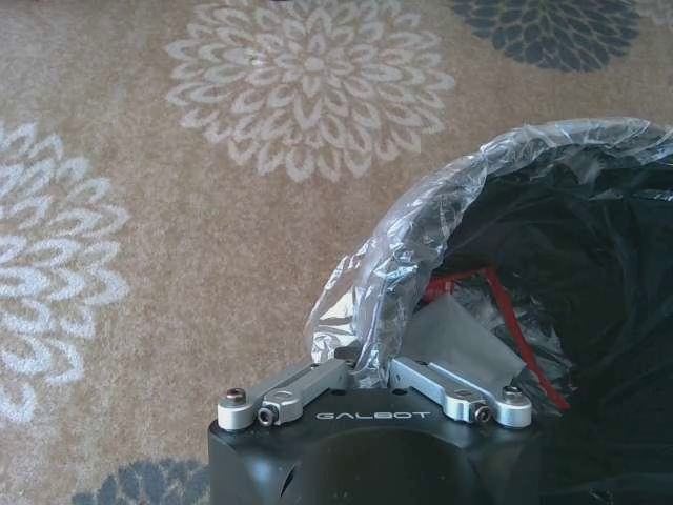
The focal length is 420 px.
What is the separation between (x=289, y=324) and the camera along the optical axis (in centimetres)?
49.4

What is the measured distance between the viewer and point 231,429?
13.5 cm

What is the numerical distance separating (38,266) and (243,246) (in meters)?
0.241

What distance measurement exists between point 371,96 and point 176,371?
0.480 m

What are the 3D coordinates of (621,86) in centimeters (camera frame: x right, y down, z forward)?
(48.8, -29.5, 70.6)

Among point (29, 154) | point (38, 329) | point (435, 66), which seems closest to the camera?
point (38, 329)

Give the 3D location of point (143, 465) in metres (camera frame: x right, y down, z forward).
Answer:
(-0.199, 0.212, 0.422)

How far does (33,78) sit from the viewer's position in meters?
0.593

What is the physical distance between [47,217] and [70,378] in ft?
0.682

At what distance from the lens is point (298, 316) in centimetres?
49.9

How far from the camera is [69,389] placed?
1.449 feet

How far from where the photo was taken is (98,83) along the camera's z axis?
1.971 feet

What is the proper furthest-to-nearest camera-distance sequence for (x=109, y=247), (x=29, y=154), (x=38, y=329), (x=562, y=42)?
(x=562, y=42)
(x=29, y=154)
(x=109, y=247)
(x=38, y=329)

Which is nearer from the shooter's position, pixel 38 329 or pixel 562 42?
pixel 38 329

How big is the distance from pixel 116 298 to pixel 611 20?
960 mm

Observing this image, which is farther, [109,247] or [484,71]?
[484,71]

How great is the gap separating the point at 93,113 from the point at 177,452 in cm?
47.0

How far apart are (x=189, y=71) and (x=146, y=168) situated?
0.182 meters

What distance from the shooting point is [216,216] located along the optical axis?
538 millimetres

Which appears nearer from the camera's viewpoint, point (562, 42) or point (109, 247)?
point (109, 247)

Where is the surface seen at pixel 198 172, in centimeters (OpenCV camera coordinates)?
(-18.9, -11.7, 56.1)

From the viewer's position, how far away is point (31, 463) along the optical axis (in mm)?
412

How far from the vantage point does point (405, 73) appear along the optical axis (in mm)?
668
